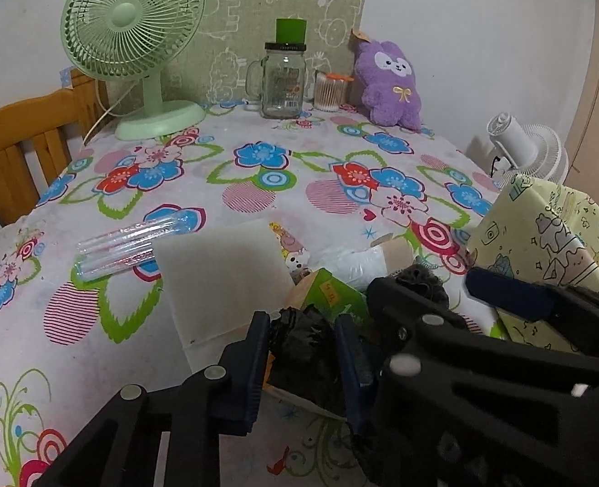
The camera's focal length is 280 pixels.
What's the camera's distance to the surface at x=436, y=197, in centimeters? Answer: 31.2 cm
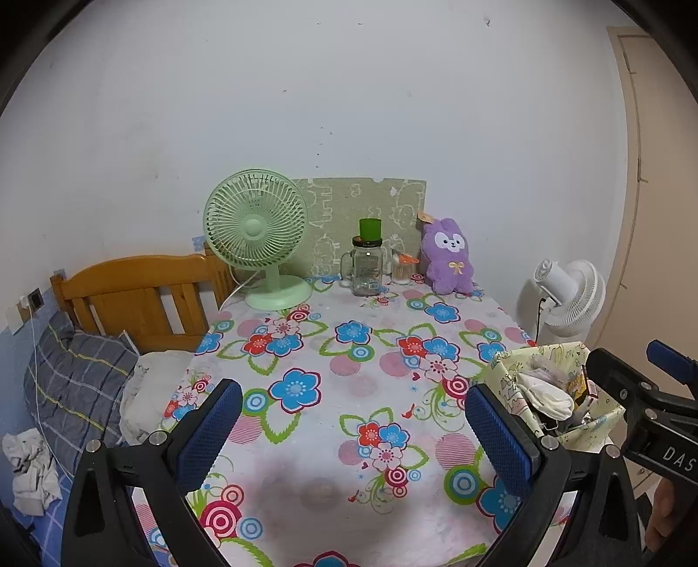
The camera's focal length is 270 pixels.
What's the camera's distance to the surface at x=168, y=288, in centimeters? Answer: 72.1 cm
